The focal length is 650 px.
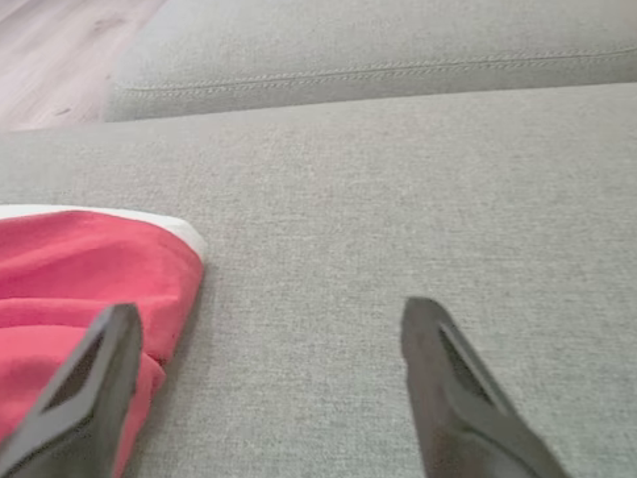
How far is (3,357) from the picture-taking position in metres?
0.183

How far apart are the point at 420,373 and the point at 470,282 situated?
168 mm

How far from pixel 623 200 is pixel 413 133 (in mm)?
120

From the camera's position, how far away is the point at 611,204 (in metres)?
0.296

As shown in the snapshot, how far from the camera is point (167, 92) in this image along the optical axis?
604 mm

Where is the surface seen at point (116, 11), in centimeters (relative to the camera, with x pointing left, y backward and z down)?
(66.7, -211.7, -75.0)

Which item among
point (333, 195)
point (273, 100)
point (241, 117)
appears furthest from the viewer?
point (273, 100)

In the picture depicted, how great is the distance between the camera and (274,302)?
25.5cm

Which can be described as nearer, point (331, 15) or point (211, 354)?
point (211, 354)

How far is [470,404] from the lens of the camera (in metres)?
0.085

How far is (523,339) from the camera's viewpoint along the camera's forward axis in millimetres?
232

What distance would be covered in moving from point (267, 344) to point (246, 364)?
1.2 cm

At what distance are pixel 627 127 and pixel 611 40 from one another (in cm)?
25.5

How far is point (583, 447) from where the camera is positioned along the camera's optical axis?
197mm

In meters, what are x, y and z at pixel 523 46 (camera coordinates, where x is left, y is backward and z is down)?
(-0.173, -0.577, -0.164)

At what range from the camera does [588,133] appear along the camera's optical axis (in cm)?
35.9

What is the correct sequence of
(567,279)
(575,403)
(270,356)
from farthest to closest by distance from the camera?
(567,279)
(270,356)
(575,403)

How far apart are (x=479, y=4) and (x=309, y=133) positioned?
0.316 metres

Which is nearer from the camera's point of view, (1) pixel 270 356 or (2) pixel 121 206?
(1) pixel 270 356

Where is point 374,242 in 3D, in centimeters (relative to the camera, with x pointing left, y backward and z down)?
(-2.3, -28.2, 0.2)

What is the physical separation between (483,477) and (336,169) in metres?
0.271

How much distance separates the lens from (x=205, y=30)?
0.649 meters

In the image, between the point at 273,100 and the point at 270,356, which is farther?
the point at 273,100
